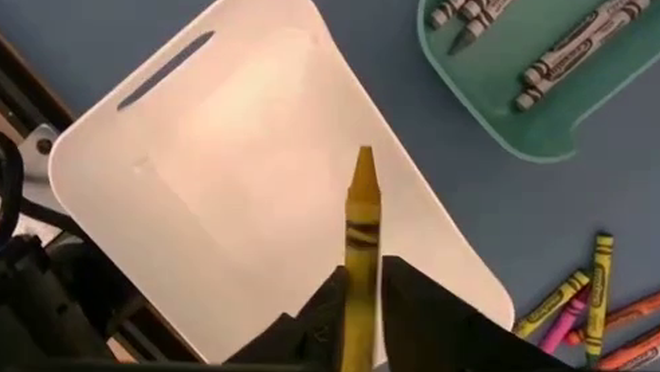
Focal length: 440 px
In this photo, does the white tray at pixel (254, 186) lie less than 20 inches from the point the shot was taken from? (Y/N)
Y.
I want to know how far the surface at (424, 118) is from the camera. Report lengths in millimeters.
256 millimeters.
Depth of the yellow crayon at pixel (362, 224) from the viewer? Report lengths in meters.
0.098 meters.
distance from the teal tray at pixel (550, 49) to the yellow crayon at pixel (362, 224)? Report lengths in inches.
7.9 inches.
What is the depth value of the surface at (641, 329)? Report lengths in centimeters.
29.3 centimeters.
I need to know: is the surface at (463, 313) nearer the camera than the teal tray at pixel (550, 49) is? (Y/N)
Y.
